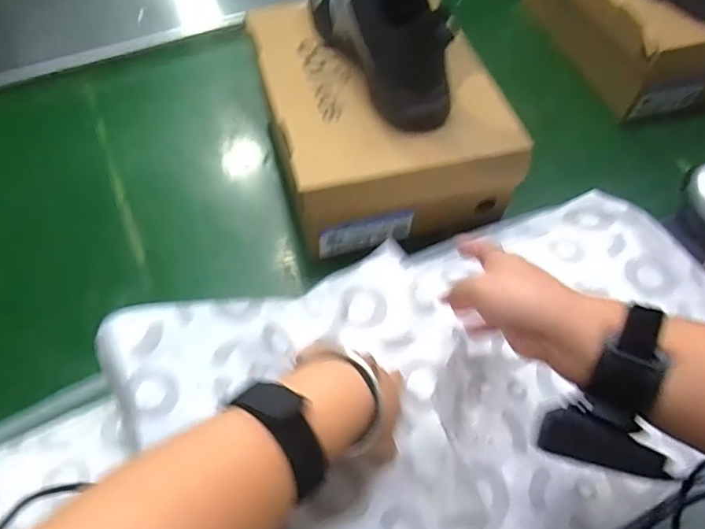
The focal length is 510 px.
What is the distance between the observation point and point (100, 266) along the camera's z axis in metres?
0.55

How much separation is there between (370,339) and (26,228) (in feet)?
1.34

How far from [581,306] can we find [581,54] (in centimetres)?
53.6

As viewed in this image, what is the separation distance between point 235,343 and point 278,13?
0.40 metres

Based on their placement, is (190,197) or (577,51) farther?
(577,51)

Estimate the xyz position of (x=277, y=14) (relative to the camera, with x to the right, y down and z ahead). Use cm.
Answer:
(-8.6, -28.4, 58.2)

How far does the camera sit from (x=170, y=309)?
0.38m

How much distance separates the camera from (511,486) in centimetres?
39.3

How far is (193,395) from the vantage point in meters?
0.34

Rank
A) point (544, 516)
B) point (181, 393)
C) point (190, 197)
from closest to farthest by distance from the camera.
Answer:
point (181, 393) < point (544, 516) < point (190, 197)

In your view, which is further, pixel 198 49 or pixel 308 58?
pixel 198 49

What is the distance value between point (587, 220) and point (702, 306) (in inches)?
5.22

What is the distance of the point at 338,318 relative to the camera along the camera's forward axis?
45.3 centimetres

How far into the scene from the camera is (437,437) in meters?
0.40

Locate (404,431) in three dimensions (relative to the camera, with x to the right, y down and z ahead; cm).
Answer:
(4.1, 13.1, 39.5)

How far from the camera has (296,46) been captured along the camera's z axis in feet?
1.85

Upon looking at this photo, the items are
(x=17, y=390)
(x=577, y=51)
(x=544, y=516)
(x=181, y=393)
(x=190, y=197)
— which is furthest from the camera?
(x=577, y=51)

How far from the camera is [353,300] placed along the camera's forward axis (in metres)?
0.46

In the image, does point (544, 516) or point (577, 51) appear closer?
point (544, 516)

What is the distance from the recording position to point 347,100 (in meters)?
0.53

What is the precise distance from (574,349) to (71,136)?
62.0cm

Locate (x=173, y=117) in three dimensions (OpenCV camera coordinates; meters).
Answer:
(-0.234, -0.191, 0.664)

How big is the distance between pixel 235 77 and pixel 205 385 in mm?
493
